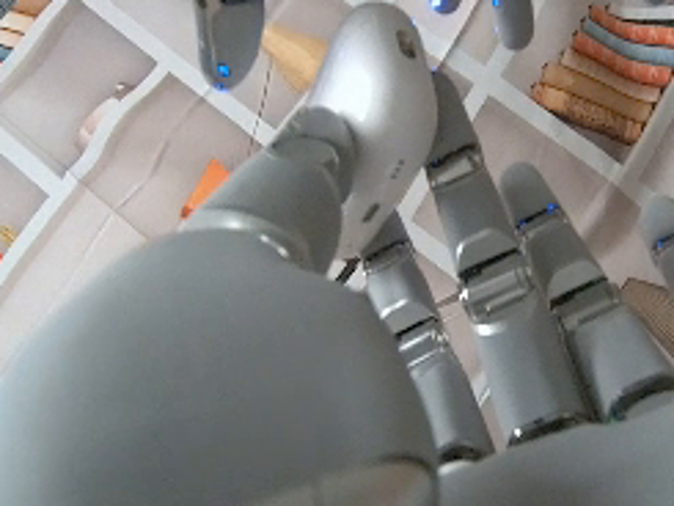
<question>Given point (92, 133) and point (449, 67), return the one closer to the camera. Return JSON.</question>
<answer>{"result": "point (449, 67)"}</answer>
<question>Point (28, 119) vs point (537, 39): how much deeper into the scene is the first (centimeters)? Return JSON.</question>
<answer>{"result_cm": 17.8}</answer>
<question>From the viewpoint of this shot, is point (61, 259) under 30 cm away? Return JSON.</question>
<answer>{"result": false}</answer>
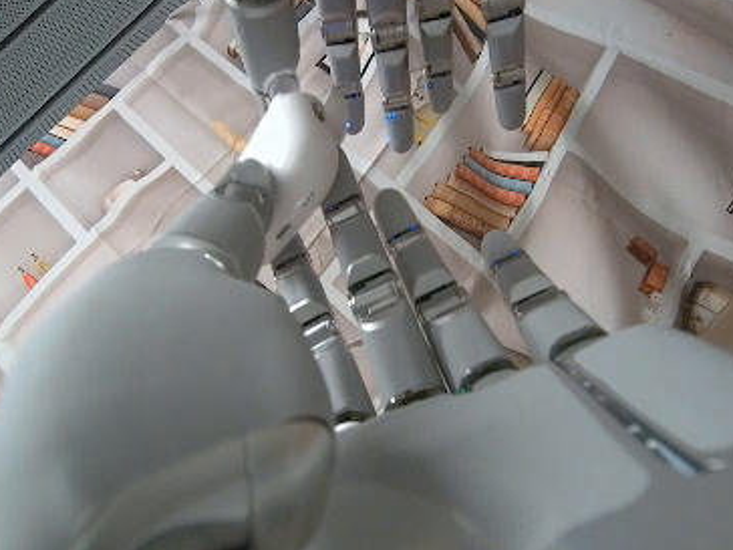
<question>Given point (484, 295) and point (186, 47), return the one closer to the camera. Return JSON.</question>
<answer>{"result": "point (484, 295)"}</answer>
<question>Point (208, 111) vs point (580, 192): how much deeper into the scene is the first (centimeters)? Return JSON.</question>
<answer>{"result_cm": 9.7}</answer>
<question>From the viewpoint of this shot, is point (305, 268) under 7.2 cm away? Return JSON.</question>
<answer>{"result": false}</answer>
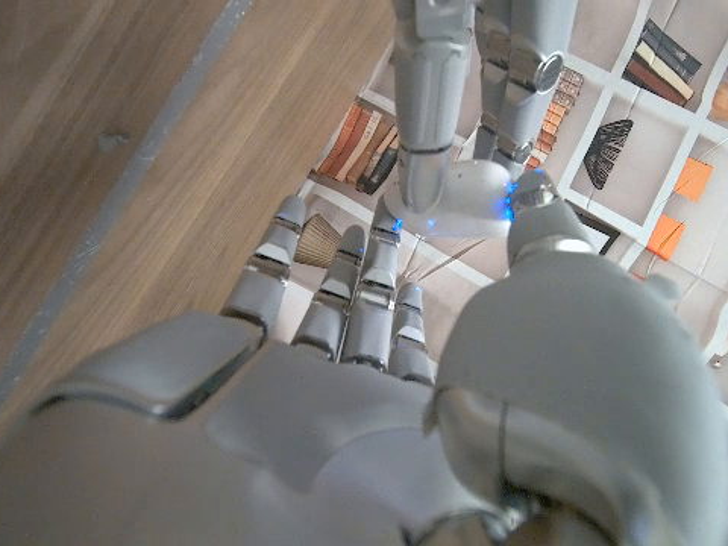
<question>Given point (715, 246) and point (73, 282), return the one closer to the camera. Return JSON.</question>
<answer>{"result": "point (73, 282)"}</answer>
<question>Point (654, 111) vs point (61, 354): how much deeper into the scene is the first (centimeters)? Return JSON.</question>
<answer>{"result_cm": 14.8}</answer>
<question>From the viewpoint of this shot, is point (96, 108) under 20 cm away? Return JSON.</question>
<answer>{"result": false}</answer>
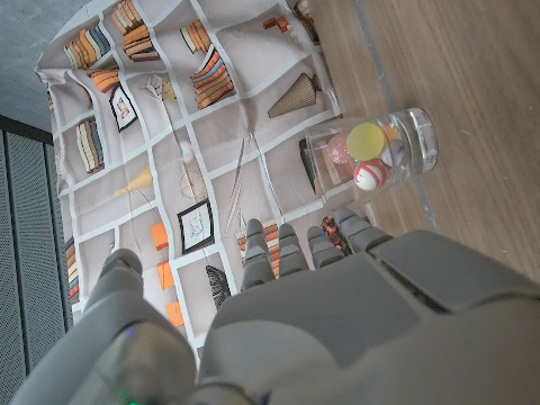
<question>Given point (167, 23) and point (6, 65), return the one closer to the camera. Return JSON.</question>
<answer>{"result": "point (167, 23)"}</answer>
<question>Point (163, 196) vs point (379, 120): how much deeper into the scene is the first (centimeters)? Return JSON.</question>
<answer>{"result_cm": 39.4}</answer>
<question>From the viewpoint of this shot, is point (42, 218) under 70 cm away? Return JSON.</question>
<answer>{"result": false}</answer>
